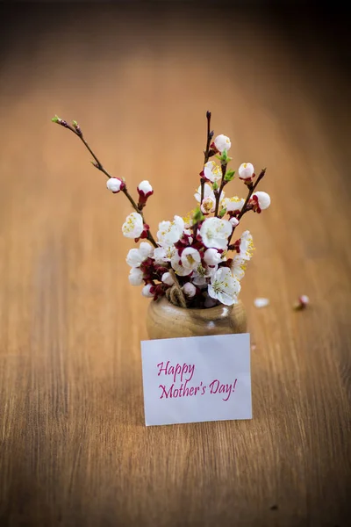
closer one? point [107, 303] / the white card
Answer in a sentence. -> The closer one is the white card.
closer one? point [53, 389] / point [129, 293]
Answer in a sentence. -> The closer one is point [53, 389].
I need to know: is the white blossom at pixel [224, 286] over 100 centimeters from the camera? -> Nope
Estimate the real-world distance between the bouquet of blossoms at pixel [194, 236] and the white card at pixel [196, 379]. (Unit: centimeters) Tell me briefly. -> 10.3 centimeters or so.
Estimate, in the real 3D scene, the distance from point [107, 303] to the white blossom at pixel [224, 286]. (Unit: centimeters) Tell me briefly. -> Close to 21.3 centimeters.
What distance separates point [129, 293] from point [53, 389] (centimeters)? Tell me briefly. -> Approximately 16.3 centimeters.
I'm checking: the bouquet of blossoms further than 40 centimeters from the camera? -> Yep
